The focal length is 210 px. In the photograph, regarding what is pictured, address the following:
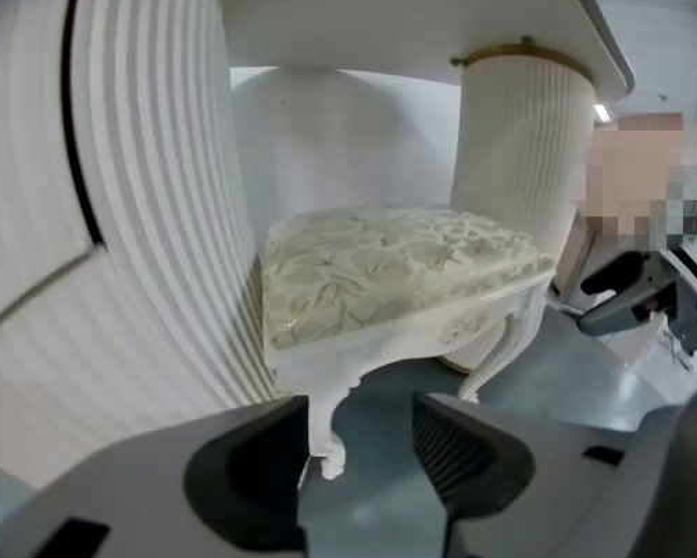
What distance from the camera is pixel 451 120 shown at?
0.476 meters

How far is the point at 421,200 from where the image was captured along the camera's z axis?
0.675m

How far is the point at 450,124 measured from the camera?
48.4 cm

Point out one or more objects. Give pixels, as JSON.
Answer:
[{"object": "grey floor", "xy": [372, 537]}, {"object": "stool", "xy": [401, 267]}, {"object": "table", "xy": [372, 4]}]

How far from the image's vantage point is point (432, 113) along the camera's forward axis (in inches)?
19.54
